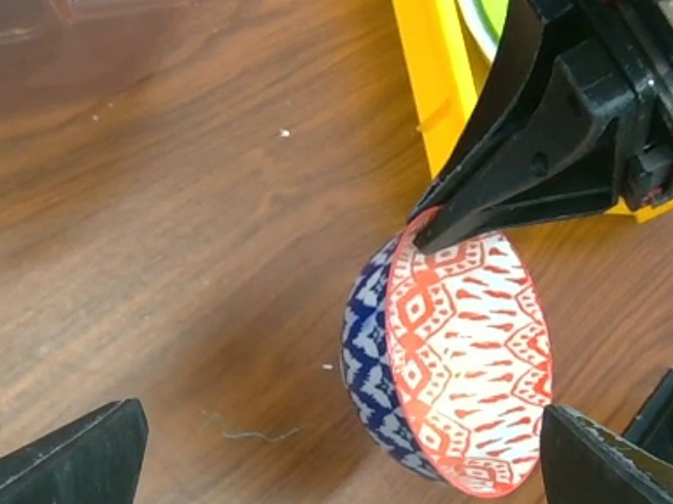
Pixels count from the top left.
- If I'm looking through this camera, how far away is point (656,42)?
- 182 millimetres.
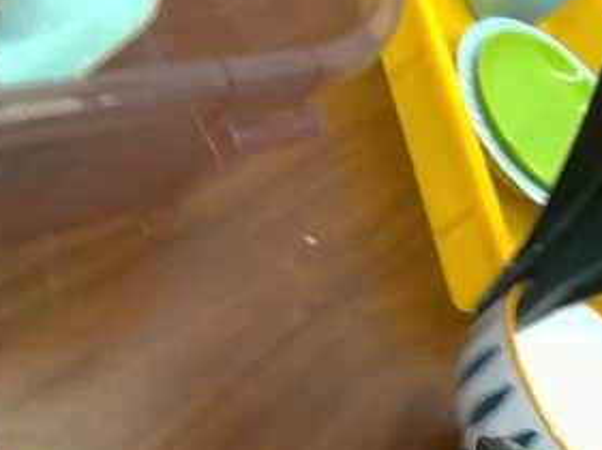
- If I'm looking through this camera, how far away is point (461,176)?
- 526 millimetres.
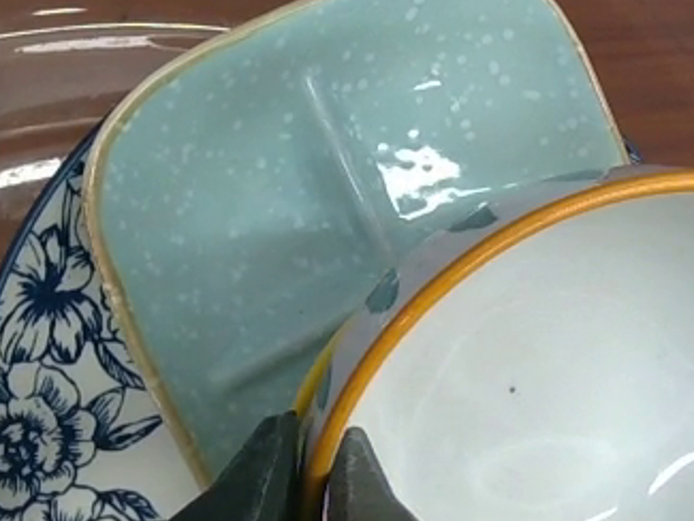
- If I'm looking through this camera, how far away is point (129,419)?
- 203 millimetres.
